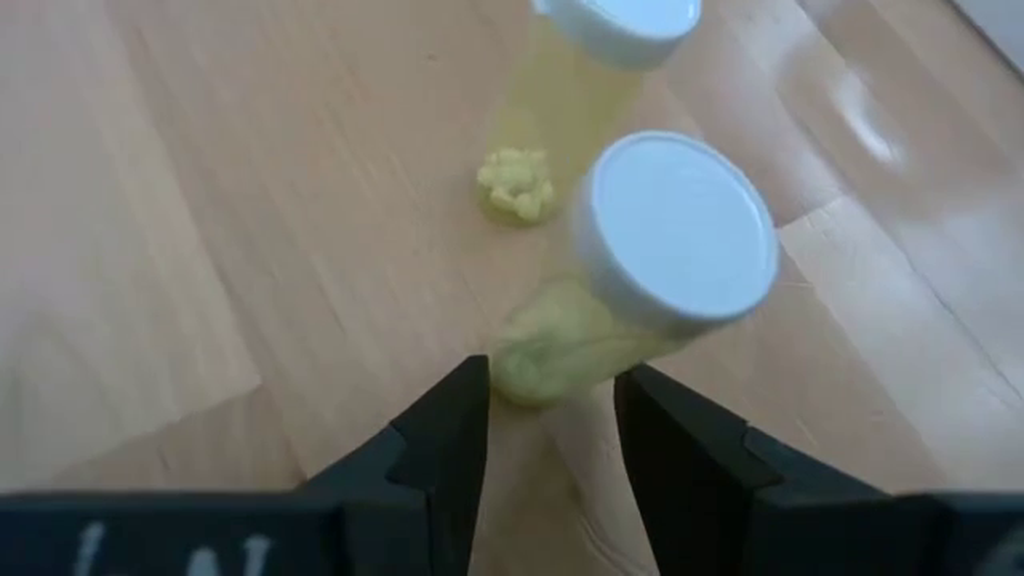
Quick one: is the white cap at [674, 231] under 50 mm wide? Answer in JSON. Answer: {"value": true}
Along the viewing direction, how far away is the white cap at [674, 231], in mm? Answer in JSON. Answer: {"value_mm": 60}
